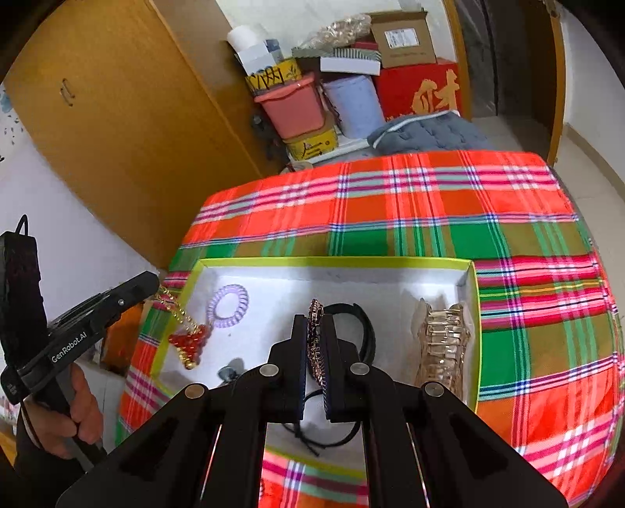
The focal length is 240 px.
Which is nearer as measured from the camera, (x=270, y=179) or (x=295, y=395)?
(x=295, y=395)

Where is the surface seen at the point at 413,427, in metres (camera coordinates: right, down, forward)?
(0.034, 0.055, 0.061)

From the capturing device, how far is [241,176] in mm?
703

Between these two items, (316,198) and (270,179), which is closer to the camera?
(316,198)

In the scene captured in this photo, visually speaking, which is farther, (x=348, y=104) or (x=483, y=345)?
(x=348, y=104)

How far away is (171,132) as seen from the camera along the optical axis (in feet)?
1.77

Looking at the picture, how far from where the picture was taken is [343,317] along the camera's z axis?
0.633ft

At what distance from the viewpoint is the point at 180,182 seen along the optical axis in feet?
2.27

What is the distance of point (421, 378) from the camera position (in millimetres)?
109

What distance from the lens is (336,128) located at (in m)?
0.87

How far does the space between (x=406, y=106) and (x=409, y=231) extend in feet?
2.94

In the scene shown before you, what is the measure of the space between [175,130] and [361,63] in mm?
643

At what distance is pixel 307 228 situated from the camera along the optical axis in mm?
272

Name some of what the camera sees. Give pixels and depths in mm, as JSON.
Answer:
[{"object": "tablecloth", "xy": [430, 203], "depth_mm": 228}]

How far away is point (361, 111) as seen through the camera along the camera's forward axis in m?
0.77

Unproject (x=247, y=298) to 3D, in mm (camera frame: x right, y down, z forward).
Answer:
(-65, 37, 238)

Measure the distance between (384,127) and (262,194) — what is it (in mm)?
663

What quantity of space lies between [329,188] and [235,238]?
0.460ft
